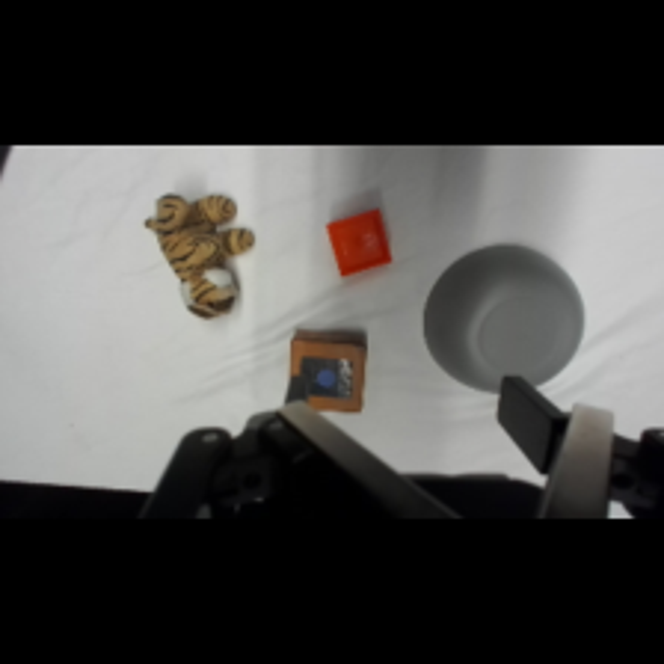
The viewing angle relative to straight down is 15°.
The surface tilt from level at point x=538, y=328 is 3°.
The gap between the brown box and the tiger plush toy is 79 millimetres.
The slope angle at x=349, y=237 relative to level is 3°.
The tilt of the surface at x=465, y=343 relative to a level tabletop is 26°.
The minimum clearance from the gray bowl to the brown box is 69 millimetres.
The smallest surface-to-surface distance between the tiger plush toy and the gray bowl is 212 millimetres.
